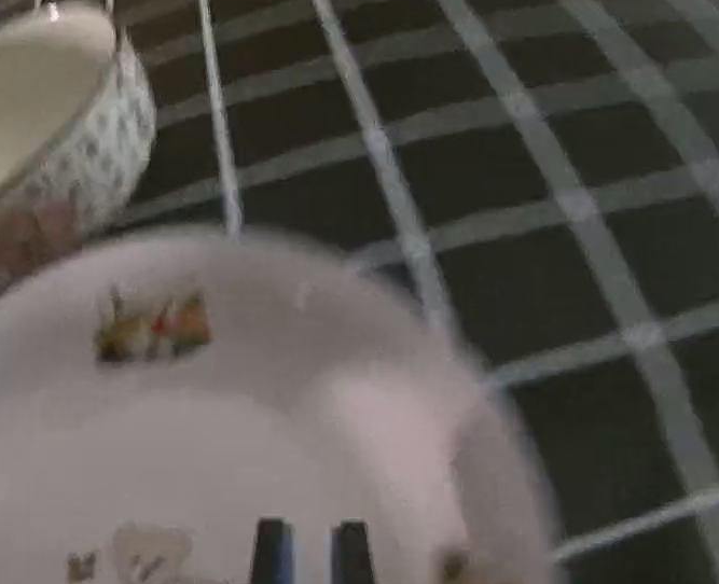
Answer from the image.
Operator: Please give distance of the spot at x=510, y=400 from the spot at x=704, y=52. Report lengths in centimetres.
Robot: 18.4
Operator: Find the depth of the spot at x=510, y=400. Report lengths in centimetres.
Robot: 17.7
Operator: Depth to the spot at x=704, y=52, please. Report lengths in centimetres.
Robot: 24.3
